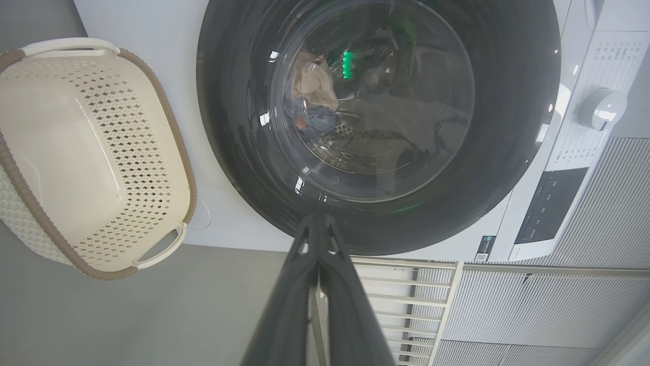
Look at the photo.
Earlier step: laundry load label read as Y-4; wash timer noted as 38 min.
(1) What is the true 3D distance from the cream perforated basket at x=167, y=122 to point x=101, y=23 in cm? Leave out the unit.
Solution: 16.9
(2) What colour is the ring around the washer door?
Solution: Dark grey or black.
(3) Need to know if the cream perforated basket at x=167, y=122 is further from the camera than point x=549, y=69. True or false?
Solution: True
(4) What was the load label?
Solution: The load label was Y-4.
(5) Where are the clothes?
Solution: The clothes are inside the washing machine drum, behind the round door.
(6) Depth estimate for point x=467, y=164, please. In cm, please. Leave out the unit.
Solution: 34.1
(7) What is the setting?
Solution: It looks like a laundry area with a front-loading washing machine.
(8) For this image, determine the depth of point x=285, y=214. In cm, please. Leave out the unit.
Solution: 40.3
